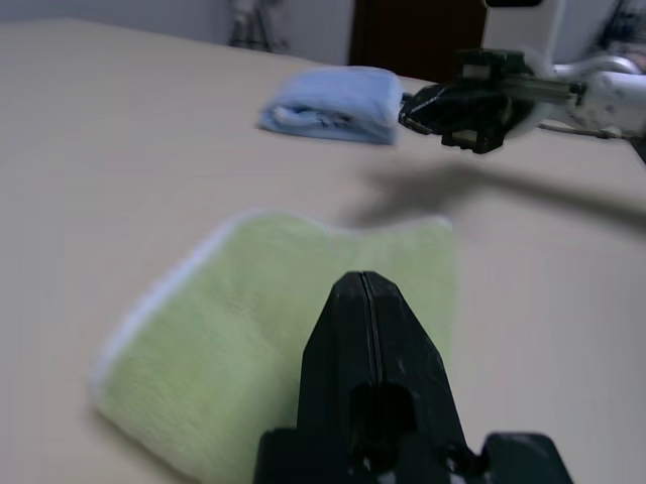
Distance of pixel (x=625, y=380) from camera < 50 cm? yep
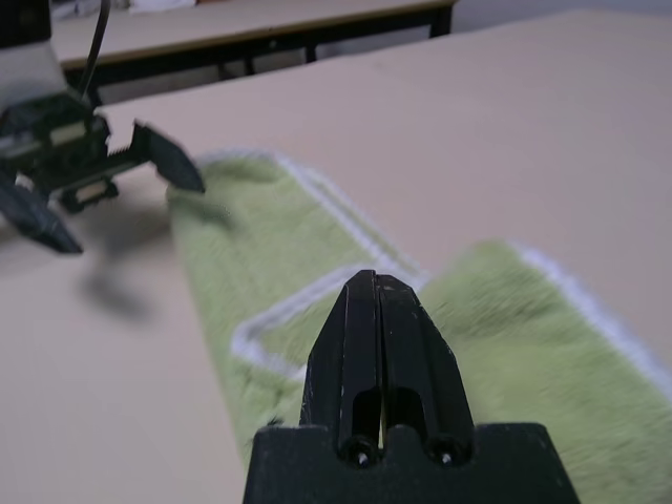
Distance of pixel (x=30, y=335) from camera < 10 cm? nope
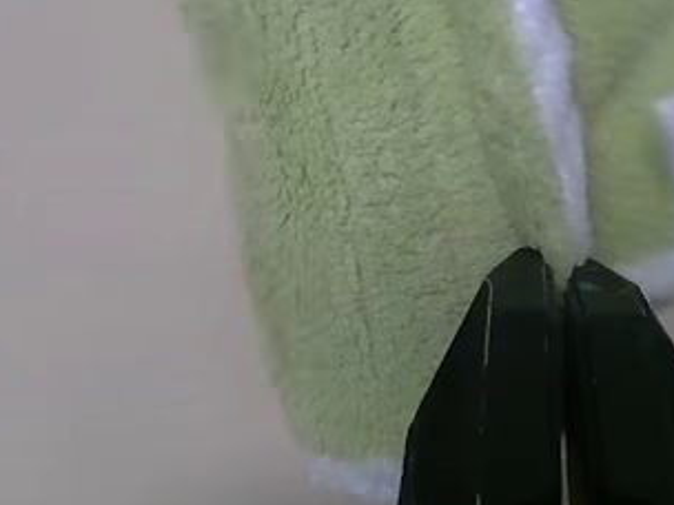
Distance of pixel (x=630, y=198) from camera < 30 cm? yep
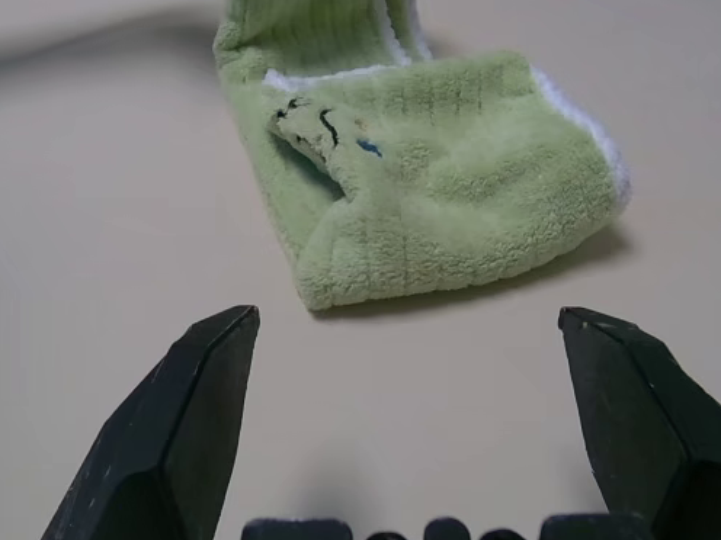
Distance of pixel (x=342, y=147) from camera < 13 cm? nope
